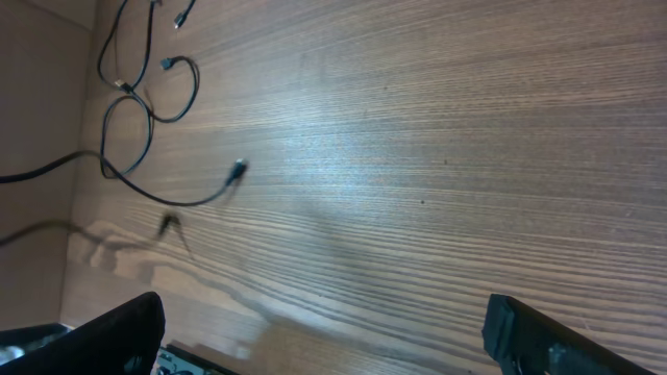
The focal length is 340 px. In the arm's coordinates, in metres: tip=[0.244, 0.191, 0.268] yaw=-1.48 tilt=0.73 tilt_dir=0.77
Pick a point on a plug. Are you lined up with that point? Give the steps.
Plug: at (239, 166)
Where the gripper would land if it went straight down: (468, 251)
Gap right in the image ≈ -0.317 m
Gap up in the image ≈ 0.113 m
Image right, in the arm's axes = (cos(yaw), sin(yaw)) = (cos(-1.48), sin(-1.48)) = (0.091, -0.996)
Image up, in the arm's axes = (-sin(yaw), cos(yaw)) = (0.996, 0.091)
Move = gap right * image right + gap up * image up = -0.317 * (0.091, -0.996) + 0.113 * (0.996, 0.091) = (0.084, 0.326) m
Target = tip + move = (0.244, 0.191) + (0.084, 0.326) = (0.328, 0.517) m
Distance to move = sqrt(0.084^2 + 0.326^2) = 0.337 m
Lined up (within 0.02 m)? 0.337 >= 0.02, so no
